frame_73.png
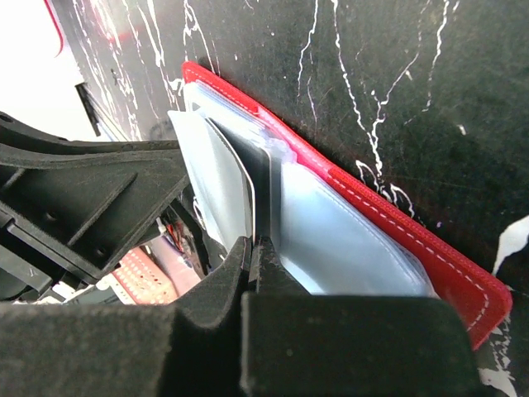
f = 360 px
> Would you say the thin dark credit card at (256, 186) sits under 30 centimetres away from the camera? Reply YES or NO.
YES
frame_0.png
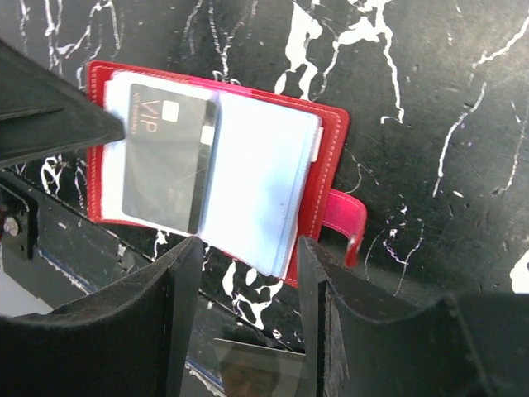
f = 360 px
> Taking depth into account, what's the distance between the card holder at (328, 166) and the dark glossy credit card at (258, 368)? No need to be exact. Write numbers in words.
Fifteen centimetres
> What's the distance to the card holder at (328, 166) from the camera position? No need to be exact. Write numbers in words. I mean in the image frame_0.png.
Nineteen centimetres
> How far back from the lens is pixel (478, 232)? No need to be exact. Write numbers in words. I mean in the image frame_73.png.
Eight centimetres
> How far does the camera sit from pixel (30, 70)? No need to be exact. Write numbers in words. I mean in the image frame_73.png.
Fifty-four centimetres
